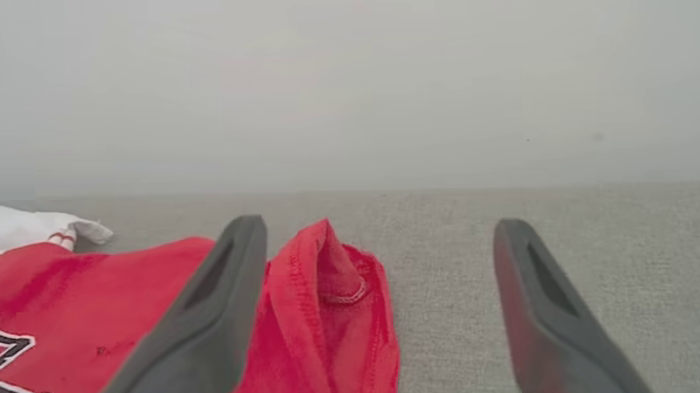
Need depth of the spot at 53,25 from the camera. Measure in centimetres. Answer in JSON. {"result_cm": 59.5}
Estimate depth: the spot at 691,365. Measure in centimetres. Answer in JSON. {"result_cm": 25.8}
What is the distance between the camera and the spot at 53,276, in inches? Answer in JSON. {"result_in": 14.5}
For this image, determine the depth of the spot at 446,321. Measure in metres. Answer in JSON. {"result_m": 0.302}
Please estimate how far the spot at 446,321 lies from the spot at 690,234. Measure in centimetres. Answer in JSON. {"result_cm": 15.5}
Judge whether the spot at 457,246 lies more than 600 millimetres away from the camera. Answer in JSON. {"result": false}
